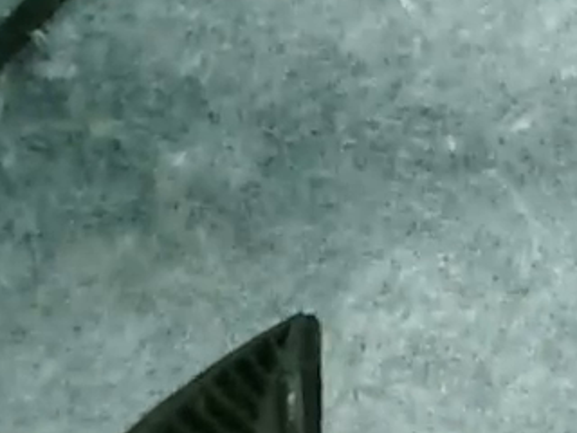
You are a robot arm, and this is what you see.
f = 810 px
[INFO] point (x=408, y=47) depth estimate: 15.5 cm
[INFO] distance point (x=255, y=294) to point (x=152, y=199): 2.7 cm
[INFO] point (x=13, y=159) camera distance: 16.3 cm
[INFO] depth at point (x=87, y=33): 16.0 cm
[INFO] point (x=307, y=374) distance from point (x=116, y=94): 7.2 cm
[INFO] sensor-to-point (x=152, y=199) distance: 16.1 cm
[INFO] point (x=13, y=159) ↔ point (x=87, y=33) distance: 2.8 cm
